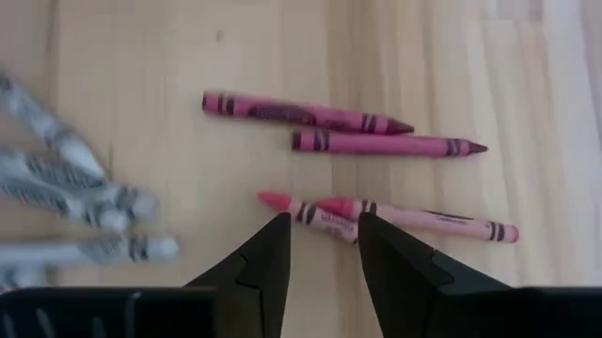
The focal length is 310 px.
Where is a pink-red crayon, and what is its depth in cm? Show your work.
Position in the image: (442, 223)
Endpoints: (316, 203), (519, 236)
Apparent span = √((519 − 316)² + (236 − 203)²) = 206 px
Actual span ≈ 9.5 cm
Distance from the camera = focal length × actual span ÷ apparent span = 310 × 9.5 ÷ 206 = 14.3 cm
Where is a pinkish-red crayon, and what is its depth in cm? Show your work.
Position in the image: (222, 103)
Endpoints: (203, 100), (413, 129)
Apparent span = √((413 − 203)² + (129 − 100)²) = 212 px
Actual span ≈ 9.0 cm
Distance from the camera = focal length × actual span ÷ apparent span = 310 × 9.0 ÷ 212 = 13.2 cm
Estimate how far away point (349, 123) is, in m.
0.130
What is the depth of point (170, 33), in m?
0.130
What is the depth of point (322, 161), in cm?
13.2
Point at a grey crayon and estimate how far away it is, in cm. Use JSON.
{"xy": [34, 115], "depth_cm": 11.4}
